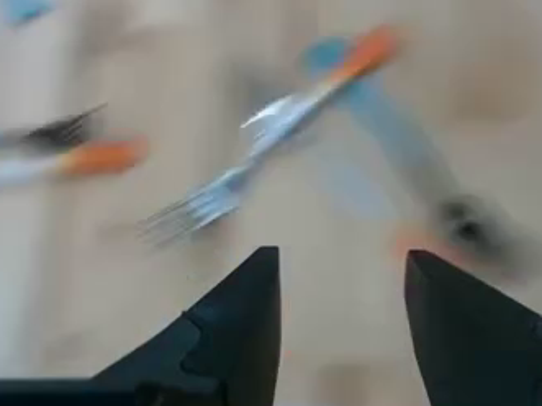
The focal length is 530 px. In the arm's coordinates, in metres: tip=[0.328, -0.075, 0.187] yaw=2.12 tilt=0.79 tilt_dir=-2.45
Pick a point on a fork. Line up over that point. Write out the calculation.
Fork: pixel (213, 200)
Where the gripper would land: (368, 365)
Offset right in the image ~ -0.092 m
Offset up in the image ~ 0.099 m
Image right, in the arm's axes = (cos(yaw), sin(yaw)) = (cos(2.12), sin(2.12)) = (-0.522, 0.853)
Image up, in the arm's axes = (-sin(yaw), cos(yaw)) = (-0.853, -0.522)
Move = offset right * image right + offset up * image up = -0.092 * (-0.522, 0.853) + 0.099 * (-0.853, -0.522) = (-0.036, -0.130) m
Goal = tip + move = (0.328, -0.075) + (-0.036, -0.130) = (0.292, -0.205) m
Distance to move = sqrt((-0.036)**2 + (-0.130)**2) = 0.135 m
Lined up before the move (within 0.02 m)? 0.135 >= 0.02, so no
